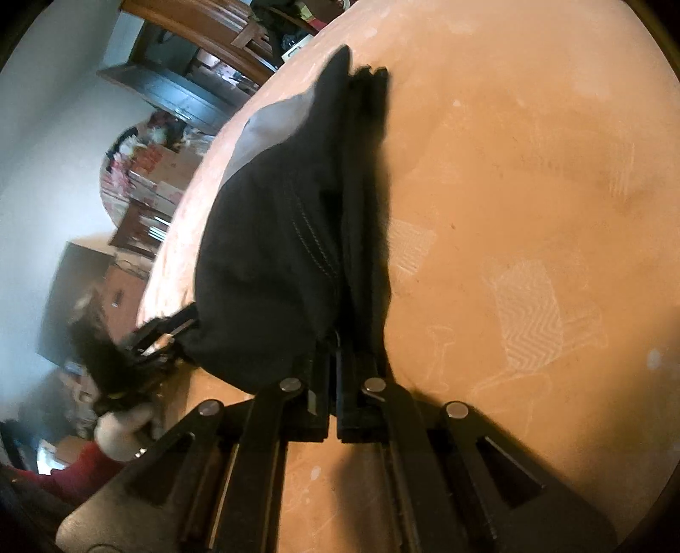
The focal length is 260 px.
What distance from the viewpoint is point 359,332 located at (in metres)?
0.12

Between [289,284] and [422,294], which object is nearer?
[422,294]

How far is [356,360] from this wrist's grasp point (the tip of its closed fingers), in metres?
0.03

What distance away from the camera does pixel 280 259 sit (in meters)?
0.17

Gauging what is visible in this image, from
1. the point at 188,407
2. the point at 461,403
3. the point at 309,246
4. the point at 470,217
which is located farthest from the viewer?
the point at 188,407

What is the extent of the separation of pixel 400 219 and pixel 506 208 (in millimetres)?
56

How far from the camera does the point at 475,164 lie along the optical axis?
0.11m

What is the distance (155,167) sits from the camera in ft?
4.81

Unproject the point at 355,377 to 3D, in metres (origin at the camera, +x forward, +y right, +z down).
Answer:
(0.095, 0.007, 0.039)

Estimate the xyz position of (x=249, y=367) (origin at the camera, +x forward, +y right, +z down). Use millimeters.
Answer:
(164, -58, 62)

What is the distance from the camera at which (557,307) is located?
6.7cm

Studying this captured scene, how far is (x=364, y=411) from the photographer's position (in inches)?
3.10

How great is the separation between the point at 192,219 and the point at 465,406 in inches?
27.12

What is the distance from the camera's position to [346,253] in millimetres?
134

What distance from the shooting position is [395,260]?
0.12 meters

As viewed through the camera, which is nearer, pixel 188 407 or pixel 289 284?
pixel 289 284

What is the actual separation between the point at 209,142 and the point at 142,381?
2249 mm

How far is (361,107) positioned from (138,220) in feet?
6.49

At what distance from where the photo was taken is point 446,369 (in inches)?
3.55

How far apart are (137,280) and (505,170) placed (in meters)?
1.85

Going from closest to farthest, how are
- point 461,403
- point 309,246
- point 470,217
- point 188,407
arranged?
1. point 461,403
2. point 470,217
3. point 309,246
4. point 188,407

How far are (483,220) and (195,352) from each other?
23.4 centimetres

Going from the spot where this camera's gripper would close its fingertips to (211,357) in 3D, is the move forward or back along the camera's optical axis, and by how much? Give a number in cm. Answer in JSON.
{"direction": "forward", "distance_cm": 6.1}

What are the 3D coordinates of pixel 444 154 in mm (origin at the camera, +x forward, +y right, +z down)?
(123, 59, -66)

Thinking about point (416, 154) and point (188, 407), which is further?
point (188, 407)

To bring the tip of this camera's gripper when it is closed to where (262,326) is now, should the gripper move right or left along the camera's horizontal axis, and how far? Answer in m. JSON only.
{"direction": "left", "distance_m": 0.049}

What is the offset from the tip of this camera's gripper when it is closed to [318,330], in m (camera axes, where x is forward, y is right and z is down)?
(0.002, -0.010, -0.009)
